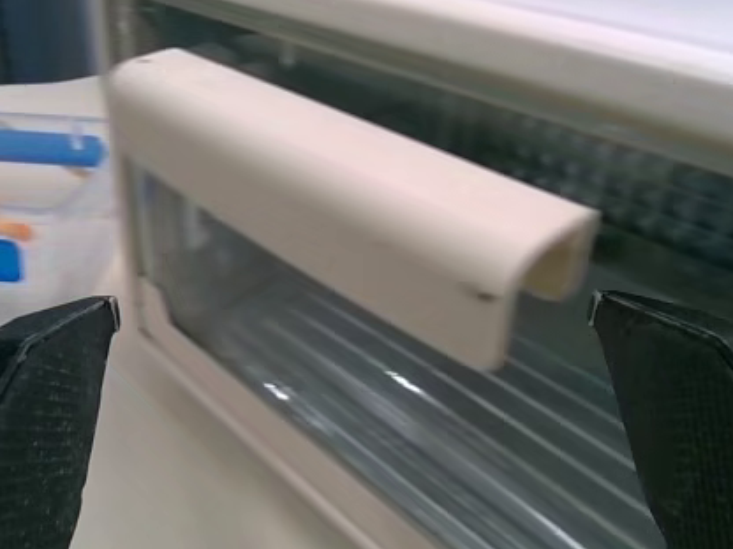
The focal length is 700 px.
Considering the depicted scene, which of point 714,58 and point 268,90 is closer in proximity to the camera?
point 714,58

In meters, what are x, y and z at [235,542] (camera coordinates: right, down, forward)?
(-0.050, 0.102, 0.258)

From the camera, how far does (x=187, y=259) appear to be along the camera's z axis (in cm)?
27.8

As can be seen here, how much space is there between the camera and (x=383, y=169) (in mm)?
140

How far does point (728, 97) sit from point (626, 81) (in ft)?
0.058

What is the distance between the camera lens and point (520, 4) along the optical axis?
14.8cm

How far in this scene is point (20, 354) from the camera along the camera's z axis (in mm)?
71

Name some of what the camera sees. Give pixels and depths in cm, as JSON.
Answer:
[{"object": "door handle", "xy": [346, 197], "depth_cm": 13.9}]

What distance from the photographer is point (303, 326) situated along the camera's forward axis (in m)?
0.321

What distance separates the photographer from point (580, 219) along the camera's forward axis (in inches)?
4.81

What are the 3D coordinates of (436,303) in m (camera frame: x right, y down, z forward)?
(0.013, 0.005, 0.129)

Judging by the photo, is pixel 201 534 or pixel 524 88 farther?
pixel 201 534

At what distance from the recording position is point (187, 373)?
0.273 m

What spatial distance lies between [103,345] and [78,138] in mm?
343

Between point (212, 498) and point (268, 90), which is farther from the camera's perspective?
point (212, 498)

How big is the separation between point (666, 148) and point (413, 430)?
0.166 m

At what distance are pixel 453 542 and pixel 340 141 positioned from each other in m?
0.131

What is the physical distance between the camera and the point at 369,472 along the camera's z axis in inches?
8.95
